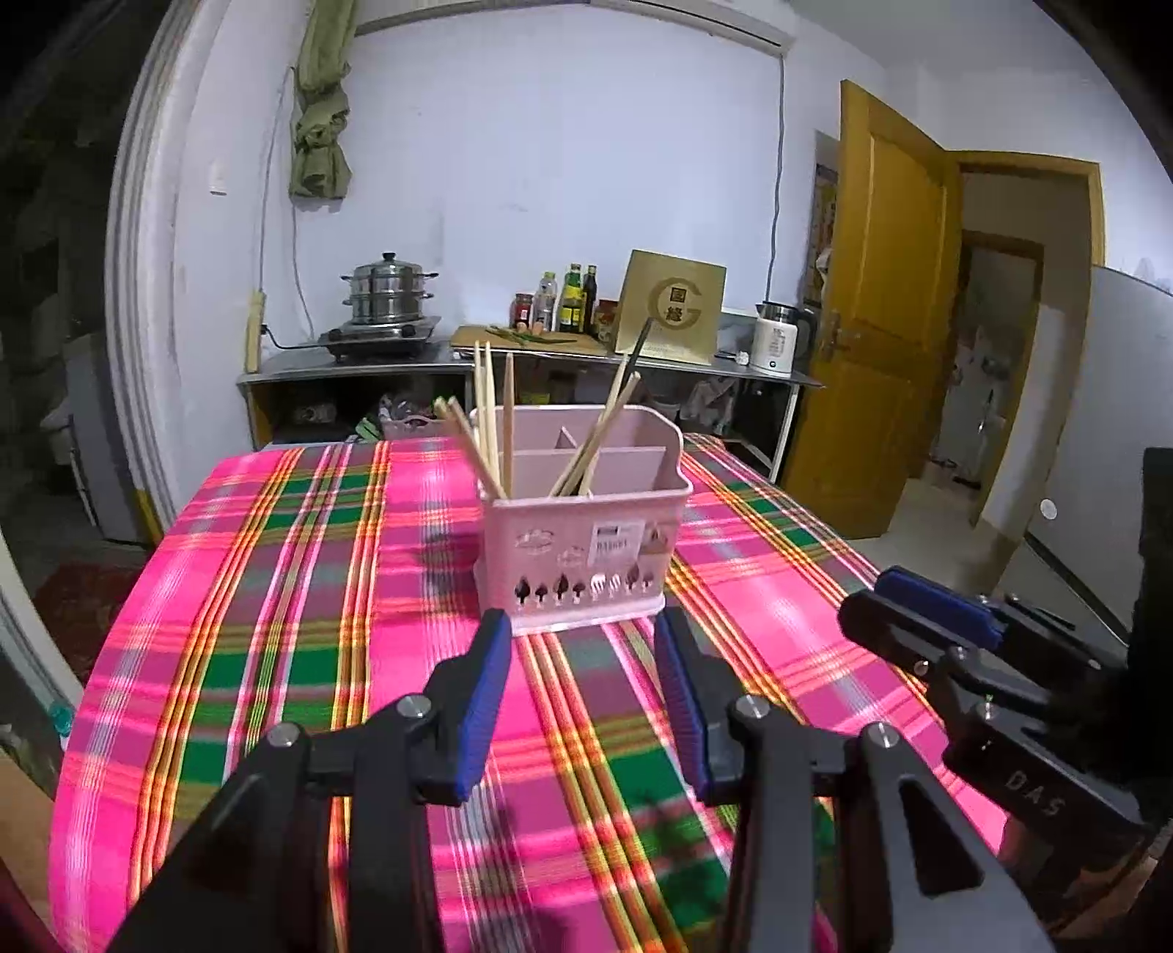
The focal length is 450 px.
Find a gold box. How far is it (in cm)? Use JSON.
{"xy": [682, 292], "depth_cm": 115.7}
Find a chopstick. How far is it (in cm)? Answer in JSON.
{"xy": [449, 411], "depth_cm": 22.6}
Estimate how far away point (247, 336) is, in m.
0.98
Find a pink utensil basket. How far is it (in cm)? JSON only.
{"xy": [559, 564], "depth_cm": 30.7}
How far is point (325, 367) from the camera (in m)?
1.08
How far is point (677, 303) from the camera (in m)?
1.17
